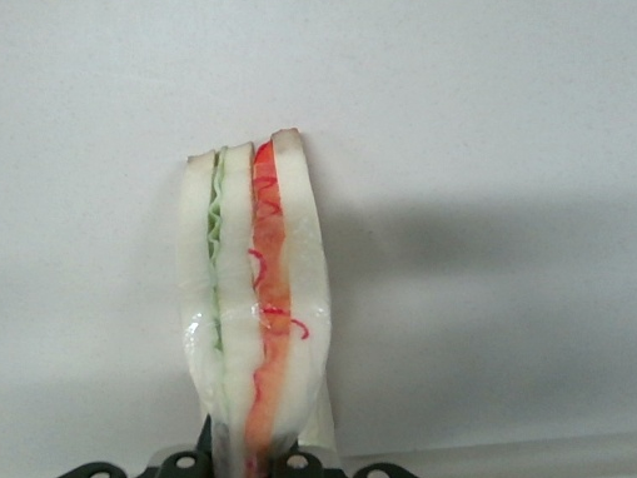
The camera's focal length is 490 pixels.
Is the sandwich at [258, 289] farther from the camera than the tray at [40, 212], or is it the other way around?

the tray

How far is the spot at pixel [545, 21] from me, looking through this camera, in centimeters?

19.7 centimeters

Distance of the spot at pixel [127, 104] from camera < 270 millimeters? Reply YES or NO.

YES

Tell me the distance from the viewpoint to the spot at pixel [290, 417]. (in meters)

0.132 meters

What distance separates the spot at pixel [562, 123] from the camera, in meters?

0.204 meters

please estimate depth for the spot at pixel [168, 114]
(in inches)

7.9 inches

